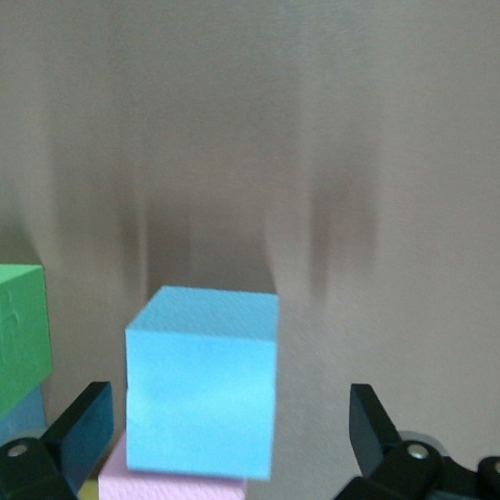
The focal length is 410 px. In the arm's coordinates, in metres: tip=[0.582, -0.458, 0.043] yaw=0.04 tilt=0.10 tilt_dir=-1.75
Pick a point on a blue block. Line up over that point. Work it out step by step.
Blue block: pixel (203, 380)
Going straight down, the gripper lands at: (231, 407)
Error right in the picture ≈ -0.008 m
Error up in the picture ≈ 0.019 m
Picture right, in the arm's axes = (cos(yaw), sin(yaw)) = (cos(0.04), sin(0.04)) = (0.999, 0.040)
Picture up, in the arm's axes = (-sin(yaw), cos(yaw)) = (-0.040, 0.999)
Move = error right × picture right + error up × picture up = -0.008 × (0.999, 0.040) + 0.019 × (-0.040, 0.999) = (-0.009, 0.019) m
Target = tip + move = (0.582, -0.458) + (-0.009, 0.019) = (0.573, -0.439) m
Distance to move = √((-0.009)² + 0.019²) = 0.021 m
Lined up before moving (within 0.02 m)? 0.021 ≥ 0.02, so no
